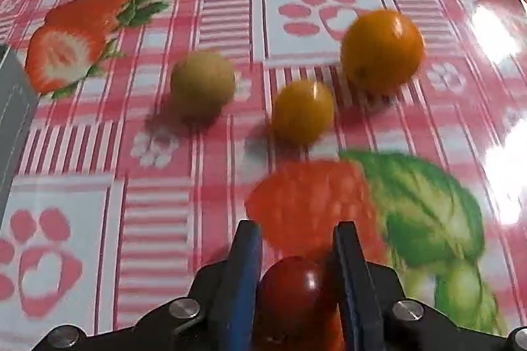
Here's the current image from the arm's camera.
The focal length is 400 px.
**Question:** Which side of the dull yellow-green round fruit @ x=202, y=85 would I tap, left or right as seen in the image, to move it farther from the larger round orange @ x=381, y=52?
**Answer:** right

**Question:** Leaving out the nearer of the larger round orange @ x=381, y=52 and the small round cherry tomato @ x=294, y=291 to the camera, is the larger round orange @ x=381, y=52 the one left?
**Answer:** yes

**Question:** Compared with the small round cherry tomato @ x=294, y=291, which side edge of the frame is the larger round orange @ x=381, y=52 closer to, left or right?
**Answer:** right

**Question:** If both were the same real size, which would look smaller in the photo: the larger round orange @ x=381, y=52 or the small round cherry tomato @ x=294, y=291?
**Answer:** the larger round orange

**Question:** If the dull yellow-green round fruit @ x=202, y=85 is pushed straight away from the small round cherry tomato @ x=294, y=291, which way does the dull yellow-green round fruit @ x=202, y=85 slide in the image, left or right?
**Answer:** left

